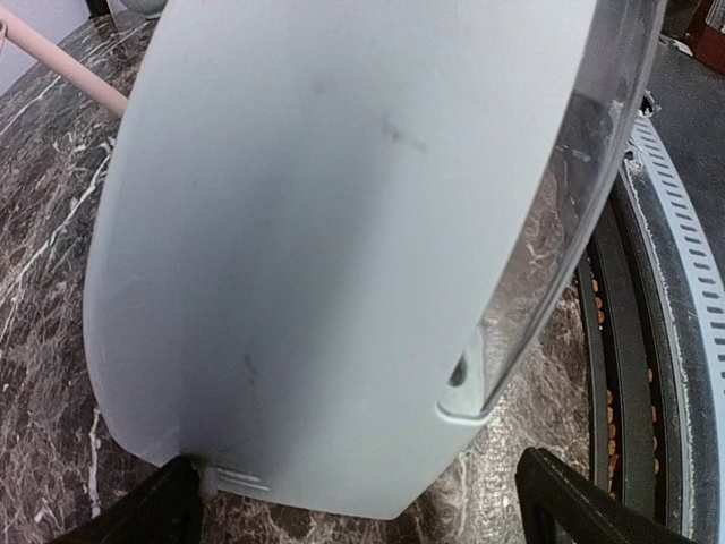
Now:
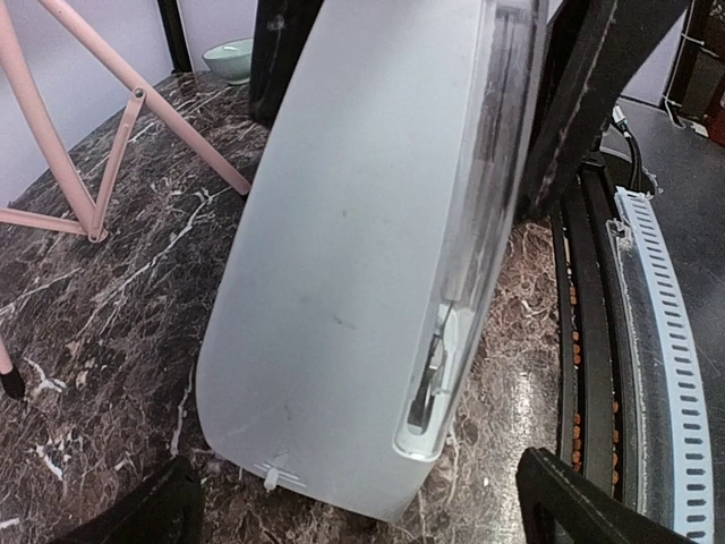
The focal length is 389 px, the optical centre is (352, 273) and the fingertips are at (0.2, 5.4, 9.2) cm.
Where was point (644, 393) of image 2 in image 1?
[682, 358]
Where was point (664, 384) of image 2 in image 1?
[701, 343]
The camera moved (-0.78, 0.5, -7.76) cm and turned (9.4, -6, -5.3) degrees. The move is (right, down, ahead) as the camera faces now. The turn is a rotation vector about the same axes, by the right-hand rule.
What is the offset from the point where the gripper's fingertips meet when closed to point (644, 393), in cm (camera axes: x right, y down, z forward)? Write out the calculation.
In image 1: (682, 358)
Lens distortion: too large to triangulate
Estimated depth ≈ 20.4 cm
Right of the camera ≈ 19.8 cm
Down from the camera ≈ 8.2 cm
Offset = (right, down, depth) - fingertips = (19.8, 8.2, 20.4) - (0.2, 5.4, 9.2) = (19.6, 2.8, 11.2) cm
Would closing now pinch that exact spot? no
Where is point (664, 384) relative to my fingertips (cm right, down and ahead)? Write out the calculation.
In image 1: (701, 343)
Lens distortion: too large to triangulate
Estimated depth ≈ 20.6 cm
Right of the camera ≈ 22.1 cm
Down from the camera ≈ 7.9 cm
Offset = (right, down, depth) - fingertips = (22.1, 7.9, 20.6) - (0.2, 5.4, 9.2) = (21.9, 2.5, 11.4) cm
Would closing now pinch that exact spot? no
